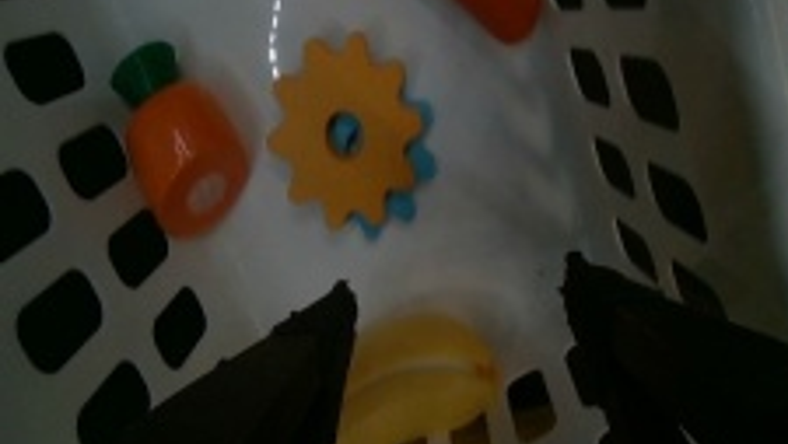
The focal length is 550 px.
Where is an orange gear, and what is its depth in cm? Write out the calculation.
Pixel: (330, 89)
Endpoints: (274, 131), (422, 131)
Span in the image = 422 - 274 = 148 px
True span ≈ 5.4 cm
Distance from the camera = focal length × true span / span in the image = 550 × 5.4 / 148 = 20.1 cm
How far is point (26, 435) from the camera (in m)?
0.14
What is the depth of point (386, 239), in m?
0.23
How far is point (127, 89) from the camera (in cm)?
19.1
